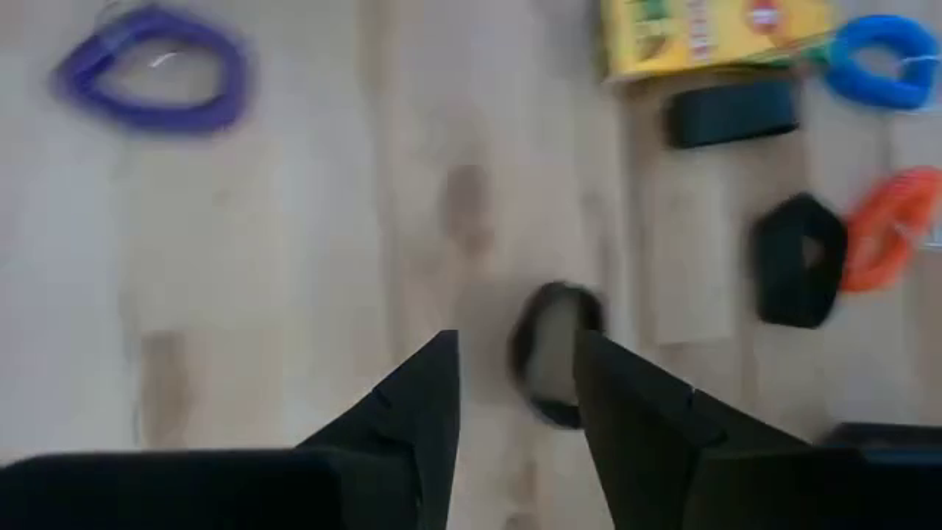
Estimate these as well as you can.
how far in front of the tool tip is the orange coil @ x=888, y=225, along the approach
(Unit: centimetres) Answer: 10.0 cm
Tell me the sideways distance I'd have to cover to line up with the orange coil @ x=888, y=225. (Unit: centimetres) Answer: right: 16.3 cm
